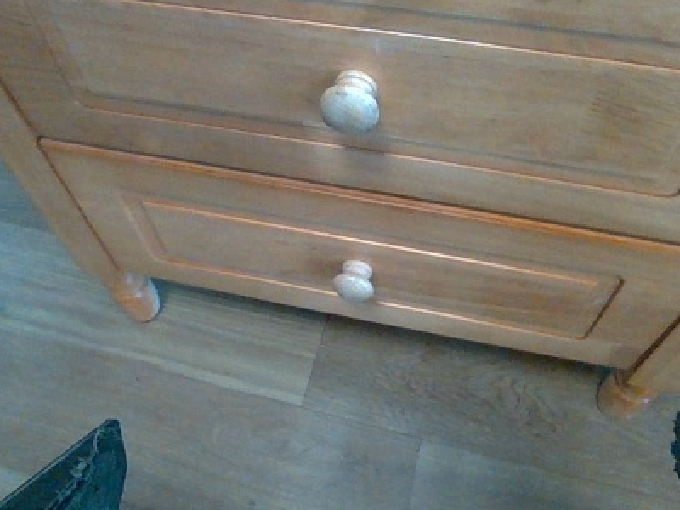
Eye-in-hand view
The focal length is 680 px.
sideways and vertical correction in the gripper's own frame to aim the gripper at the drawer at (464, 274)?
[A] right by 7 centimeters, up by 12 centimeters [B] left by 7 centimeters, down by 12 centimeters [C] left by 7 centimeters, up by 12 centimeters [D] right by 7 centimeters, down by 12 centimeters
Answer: D
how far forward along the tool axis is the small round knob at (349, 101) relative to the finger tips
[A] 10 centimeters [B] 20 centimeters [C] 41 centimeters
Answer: B
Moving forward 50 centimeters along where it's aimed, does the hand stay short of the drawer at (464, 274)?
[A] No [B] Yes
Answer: A
